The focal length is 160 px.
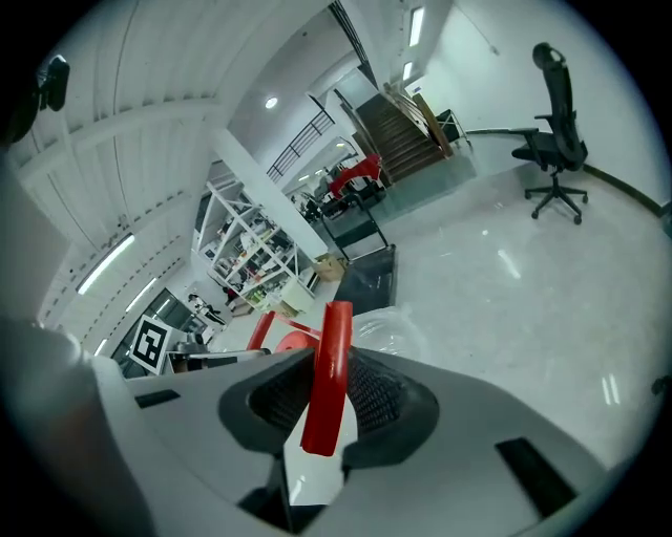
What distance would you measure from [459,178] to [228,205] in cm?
269.6

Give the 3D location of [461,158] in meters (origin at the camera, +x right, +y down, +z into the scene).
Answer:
(2.012, -1.767, 1.757)

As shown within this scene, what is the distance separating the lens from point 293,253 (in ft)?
7.372

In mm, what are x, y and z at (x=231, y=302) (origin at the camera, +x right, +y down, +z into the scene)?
(-3929, 1207, 5487)

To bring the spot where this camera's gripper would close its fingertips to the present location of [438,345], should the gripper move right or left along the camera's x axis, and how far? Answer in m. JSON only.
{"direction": "right", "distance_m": 0.612}

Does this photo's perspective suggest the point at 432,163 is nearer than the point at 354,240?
No

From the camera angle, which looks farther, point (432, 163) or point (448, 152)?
point (432, 163)

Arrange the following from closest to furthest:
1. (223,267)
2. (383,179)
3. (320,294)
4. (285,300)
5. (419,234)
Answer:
1. (419,234)
2. (285,300)
3. (320,294)
4. (383,179)
5. (223,267)

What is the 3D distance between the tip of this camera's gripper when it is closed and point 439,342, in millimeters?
980

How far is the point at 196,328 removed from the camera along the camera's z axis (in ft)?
14.086

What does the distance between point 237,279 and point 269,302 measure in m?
4.545

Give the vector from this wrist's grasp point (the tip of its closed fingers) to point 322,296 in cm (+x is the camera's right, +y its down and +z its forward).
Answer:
(-12.6, 27.7, 197.4)

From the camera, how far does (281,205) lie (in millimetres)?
1984

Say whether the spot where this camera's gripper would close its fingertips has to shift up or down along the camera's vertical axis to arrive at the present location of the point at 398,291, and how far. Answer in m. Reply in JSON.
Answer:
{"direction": "down", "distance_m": 0.114}

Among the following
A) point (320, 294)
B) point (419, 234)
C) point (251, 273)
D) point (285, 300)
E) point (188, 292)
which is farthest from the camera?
point (188, 292)

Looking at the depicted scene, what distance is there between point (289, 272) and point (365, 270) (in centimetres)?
101.6

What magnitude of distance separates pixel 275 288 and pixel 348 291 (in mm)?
1876

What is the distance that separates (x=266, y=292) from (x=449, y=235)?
316.2 centimetres

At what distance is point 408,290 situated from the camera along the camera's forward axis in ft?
4.004

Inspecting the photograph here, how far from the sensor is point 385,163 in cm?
320.5

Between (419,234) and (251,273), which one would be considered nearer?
(419,234)

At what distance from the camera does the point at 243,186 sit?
1.957 meters

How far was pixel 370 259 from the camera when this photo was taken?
1.617m

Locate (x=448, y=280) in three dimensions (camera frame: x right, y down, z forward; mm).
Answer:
(856, 67, 1017)

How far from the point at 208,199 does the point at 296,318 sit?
6.571m

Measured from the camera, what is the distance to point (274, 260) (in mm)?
1972

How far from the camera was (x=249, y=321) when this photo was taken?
3.399 metres
